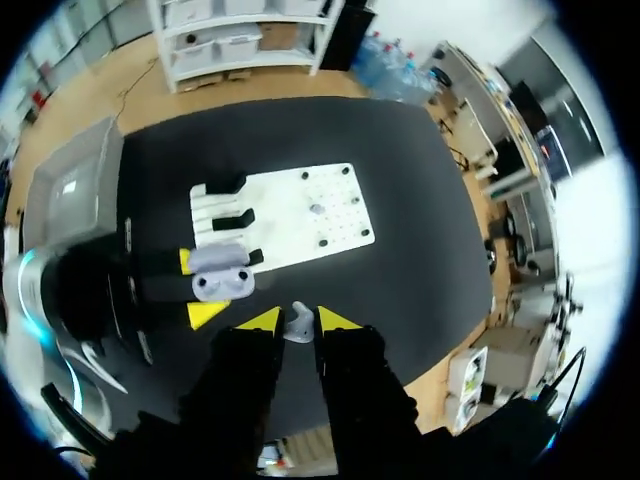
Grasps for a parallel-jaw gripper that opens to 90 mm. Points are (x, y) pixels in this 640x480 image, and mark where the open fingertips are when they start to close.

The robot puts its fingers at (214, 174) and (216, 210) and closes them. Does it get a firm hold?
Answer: Yes

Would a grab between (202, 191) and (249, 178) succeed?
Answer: Yes

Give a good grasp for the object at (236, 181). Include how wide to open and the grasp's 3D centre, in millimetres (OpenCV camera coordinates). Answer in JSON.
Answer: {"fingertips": [[225, 178], [228, 202]], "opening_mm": 43, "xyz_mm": [-128, -70, 317]}

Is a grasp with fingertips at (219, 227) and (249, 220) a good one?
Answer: No

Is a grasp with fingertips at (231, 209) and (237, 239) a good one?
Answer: Yes

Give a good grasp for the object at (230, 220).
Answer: [[231, 211], [237, 237]]

